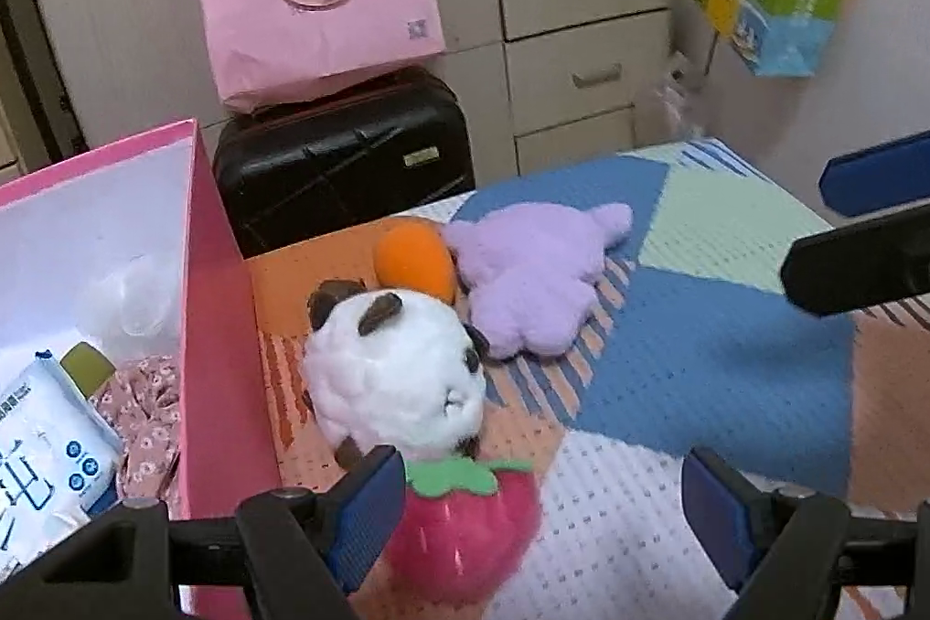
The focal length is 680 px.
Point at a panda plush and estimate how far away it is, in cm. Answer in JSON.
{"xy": [393, 368], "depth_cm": 24.6}
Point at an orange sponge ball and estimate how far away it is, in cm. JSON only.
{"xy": [414, 258], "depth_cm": 34.7}
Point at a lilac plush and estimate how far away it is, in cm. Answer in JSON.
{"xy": [530, 261], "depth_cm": 33.3}
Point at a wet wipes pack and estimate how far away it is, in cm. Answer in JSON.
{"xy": [33, 464], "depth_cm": 23.8}
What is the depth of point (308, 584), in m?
0.08
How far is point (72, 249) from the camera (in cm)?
32.7
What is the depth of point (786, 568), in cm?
8.1
